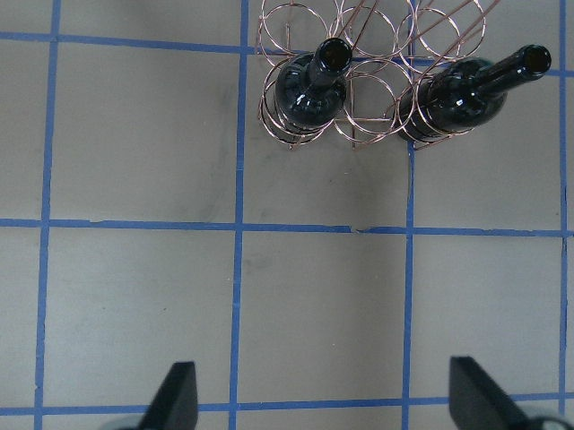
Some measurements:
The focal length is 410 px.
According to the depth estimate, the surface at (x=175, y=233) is 54 cm from the camera.
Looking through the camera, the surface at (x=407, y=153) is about 58 cm away.
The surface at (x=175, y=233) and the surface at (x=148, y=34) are 26 cm apart.
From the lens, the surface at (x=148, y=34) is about 54 cm away.
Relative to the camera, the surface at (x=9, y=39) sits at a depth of 52 cm.
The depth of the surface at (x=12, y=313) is 52 cm.
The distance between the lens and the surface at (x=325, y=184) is 56 cm.
